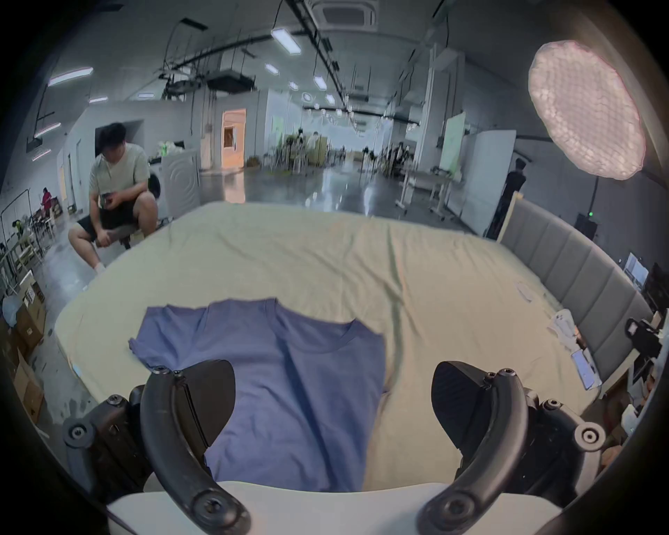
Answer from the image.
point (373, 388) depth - 1.0 feet.
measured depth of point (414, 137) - 18.3 feet.
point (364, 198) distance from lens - 11.4 feet.
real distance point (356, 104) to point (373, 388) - 26.3 feet.
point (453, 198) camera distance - 11.6 feet.
